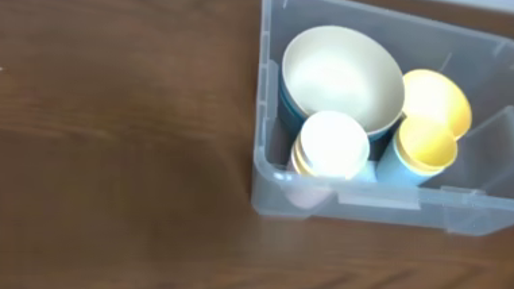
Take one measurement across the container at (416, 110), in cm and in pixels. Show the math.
Actual size: about 28.0 cm
Edges: (405, 224), (425, 19)
Size in pixels = sqrt((425 - 405)^2 + (224 - 19)^2) = 206 px
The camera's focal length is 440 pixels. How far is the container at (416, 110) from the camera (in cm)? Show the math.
Depth = focal length * actual size / size in pixels = 440 * 28.0 / 206 = 59.8 cm
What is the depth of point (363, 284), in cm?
54.7
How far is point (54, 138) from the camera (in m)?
0.520
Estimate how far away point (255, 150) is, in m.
0.438
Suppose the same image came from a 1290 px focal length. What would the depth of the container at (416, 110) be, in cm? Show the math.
Depth = focal length * actual size / size in pixels = 1290 * 28.0 / 206 = 175.3 cm
